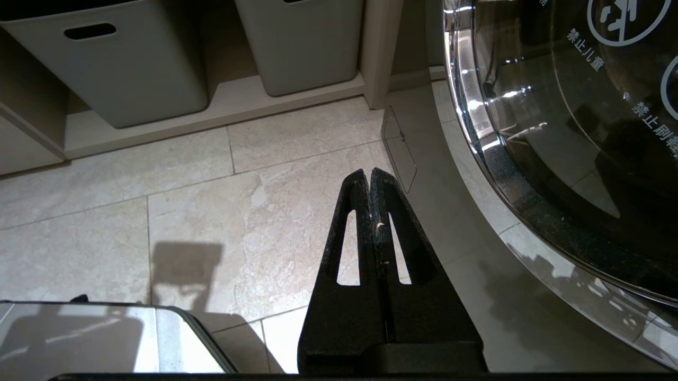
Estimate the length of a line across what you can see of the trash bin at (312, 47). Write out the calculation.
Physical span ~ 22.8 cm
Endpoints: (250, 47), (358, 47)
Apparent span = 358 - 250 = 108 px
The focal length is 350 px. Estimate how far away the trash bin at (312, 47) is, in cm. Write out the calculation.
Depth = focal length * physical span / apparent span = 350 * 22.8 / 108 = 73.9 cm
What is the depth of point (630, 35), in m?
0.220
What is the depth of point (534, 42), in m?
0.286
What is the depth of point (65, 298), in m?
0.658
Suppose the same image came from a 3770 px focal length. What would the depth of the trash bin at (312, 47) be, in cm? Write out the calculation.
Depth = focal length * physical span / apparent span = 3770 * 22.8 / 108 = 795.9 cm
